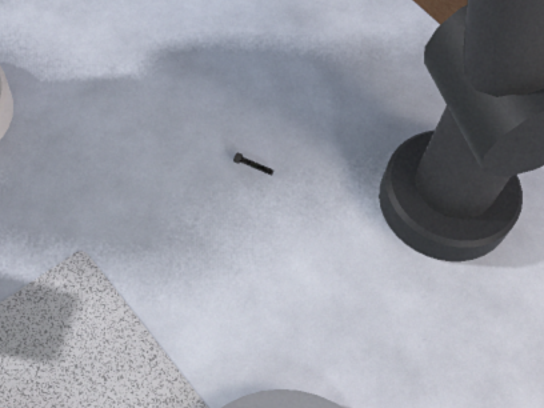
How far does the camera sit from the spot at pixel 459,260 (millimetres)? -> That's 658 millimeters.
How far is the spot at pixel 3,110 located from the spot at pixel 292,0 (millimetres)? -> approx 311 millimeters
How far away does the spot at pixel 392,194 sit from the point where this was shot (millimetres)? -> 651 millimeters.
